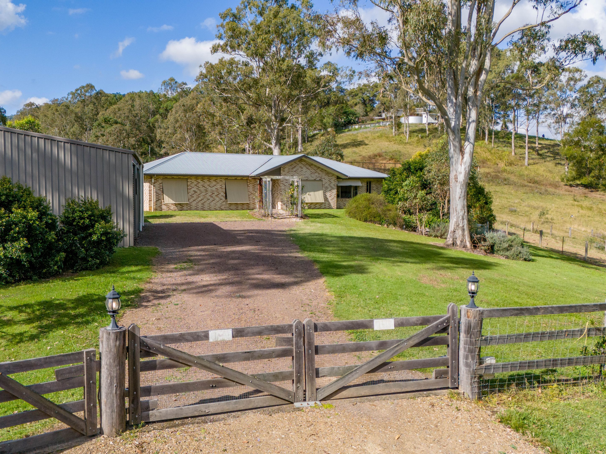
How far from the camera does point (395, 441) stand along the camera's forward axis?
4623mm

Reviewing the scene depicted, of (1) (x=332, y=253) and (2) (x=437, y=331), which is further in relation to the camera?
(1) (x=332, y=253)

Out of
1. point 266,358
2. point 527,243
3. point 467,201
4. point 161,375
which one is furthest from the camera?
point 527,243

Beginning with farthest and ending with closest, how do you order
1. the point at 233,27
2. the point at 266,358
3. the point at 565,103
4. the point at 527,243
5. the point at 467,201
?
the point at 565,103 > the point at 233,27 > the point at 527,243 > the point at 467,201 > the point at 266,358

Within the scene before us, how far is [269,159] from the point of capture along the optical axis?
1353 inches

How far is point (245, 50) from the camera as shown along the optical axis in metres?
40.4

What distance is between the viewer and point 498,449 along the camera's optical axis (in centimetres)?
462

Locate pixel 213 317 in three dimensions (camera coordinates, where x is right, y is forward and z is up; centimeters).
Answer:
(-165, 825, -166)

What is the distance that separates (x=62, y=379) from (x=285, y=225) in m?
17.6

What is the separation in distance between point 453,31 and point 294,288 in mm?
13503

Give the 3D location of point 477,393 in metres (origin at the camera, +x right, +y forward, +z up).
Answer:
(2.10, 5.68, -2.02)

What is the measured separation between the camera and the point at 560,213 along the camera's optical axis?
3757 centimetres

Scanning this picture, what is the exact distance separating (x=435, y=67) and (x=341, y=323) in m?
16.3

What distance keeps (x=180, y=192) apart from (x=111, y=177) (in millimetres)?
15270

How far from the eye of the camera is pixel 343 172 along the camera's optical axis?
110 feet

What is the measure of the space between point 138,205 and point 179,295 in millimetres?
10159

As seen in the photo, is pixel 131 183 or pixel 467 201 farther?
pixel 467 201

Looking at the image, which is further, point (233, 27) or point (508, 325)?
point (233, 27)

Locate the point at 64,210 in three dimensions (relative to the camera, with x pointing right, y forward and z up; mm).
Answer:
(-6125, 11325, 427)

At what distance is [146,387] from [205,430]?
74 cm

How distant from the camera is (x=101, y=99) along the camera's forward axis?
218ft

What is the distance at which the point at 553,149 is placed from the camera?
64314mm

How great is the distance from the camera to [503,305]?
1037 cm
